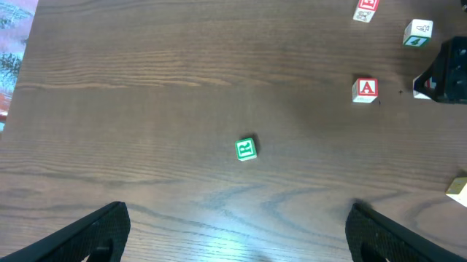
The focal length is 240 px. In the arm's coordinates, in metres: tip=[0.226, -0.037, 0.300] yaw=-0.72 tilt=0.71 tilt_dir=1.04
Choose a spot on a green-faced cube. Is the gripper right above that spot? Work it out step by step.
Green-faced cube: at (245, 148)
Going straight down, the gripper lands at: (263, 194)
Gap right in the image: about -0.026 m
Gap up in the image: about 0.073 m
Image right, in the arm's axes = (cos(yaw), sin(yaw)) = (cos(-0.72), sin(-0.72)) = (0.752, -0.659)
Image up, in the arm's axes = (-sin(yaw), cos(yaw)) = (0.659, 0.752)
Move = gap right * image right + gap up * image up = -0.026 * (0.752, -0.659) + 0.073 * (0.659, 0.752) = (0.029, 0.072) m
Goal = tip + move = (0.226, -0.037) + (0.029, 0.072) = (0.255, 0.035) m
Length of the move = sqrt(0.029^2 + 0.072^2) = 0.078 m
Lined up (within 0.02 m)? 0.078 >= 0.02, so no
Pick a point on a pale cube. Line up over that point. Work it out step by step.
Pale cube: at (454, 191)
Going straight down, the gripper lands at: (263, 194)
Gap right in the image: about 0.271 m
Gap up in the image: about 0.008 m
Image right, in the arm's axes = (cos(yaw), sin(yaw)) = (cos(-0.72), sin(-0.72)) = (0.752, -0.659)
Image up, in the arm's axes = (-sin(yaw), cos(yaw)) = (0.659, 0.752)
Move = gap right * image right + gap up * image up = 0.271 * (0.752, -0.659) + 0.008 * (0.659, 0.752) = (0.209, -0.173) m
Goal = tip + move = (0.226, -0.037) + (0.209, -0.173) = (0.435, -0.210) m
Length of the move = sqrt(0.209^2 + (-0.173)^2) = 0.271 m
Lined up already (within 0.02 m)? 0.271 >= 0.02, so no
